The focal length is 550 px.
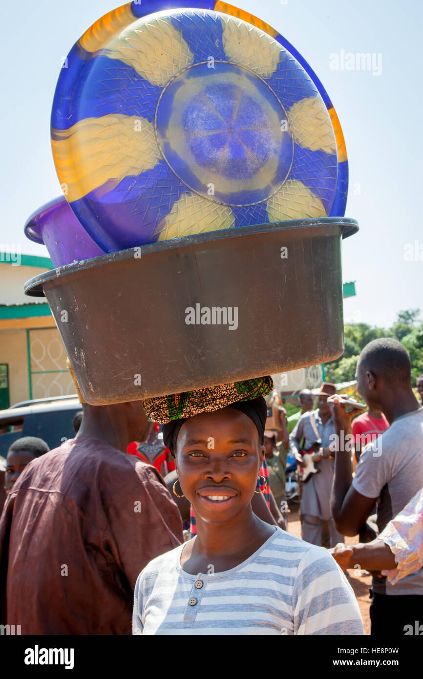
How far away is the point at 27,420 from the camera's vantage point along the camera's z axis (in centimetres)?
600

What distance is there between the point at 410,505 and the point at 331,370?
82.5 feet

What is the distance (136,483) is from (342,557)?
84 cm

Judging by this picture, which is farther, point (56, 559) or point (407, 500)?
point (407, 500)

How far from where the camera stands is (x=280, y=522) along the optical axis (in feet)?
11.1

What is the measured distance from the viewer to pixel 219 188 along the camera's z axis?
4.05 ft

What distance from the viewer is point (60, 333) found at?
145 cm

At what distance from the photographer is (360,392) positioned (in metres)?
2.88

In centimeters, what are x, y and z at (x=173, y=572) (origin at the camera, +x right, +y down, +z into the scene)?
(-10, 64, 151)

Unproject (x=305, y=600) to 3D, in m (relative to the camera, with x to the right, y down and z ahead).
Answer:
(0.21, 0.58, 1.23)

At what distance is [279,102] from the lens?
4.38 ft

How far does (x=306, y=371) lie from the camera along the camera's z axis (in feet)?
45.0

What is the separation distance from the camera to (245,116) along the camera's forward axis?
1277 millimetres

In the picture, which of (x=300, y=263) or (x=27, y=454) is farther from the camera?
(x=27, y=454)

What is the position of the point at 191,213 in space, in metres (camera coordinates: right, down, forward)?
(-0.04, -0.28, 1.21)

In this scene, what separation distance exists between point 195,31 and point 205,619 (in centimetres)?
139

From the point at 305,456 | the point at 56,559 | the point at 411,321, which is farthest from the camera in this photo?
the point at 411,321

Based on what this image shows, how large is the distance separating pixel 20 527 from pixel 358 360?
6.04 ft

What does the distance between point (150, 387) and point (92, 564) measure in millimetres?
1061

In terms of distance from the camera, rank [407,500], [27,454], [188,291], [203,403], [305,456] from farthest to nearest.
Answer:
[305,456] → [27,454] → [407,500] → [203,403] → [188,291]

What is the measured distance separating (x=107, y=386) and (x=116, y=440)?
3.55 ft

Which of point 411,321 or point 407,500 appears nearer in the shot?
point 407,500

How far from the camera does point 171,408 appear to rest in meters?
1.47
